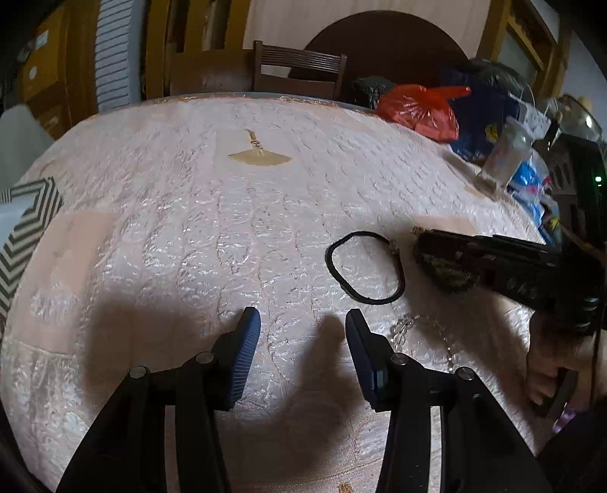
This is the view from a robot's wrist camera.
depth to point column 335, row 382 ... 4 in.
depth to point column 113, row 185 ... 7 in.
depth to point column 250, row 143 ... 11 in.
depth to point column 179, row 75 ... 25 in.
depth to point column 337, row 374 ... 4 in.
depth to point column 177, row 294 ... 5 in.
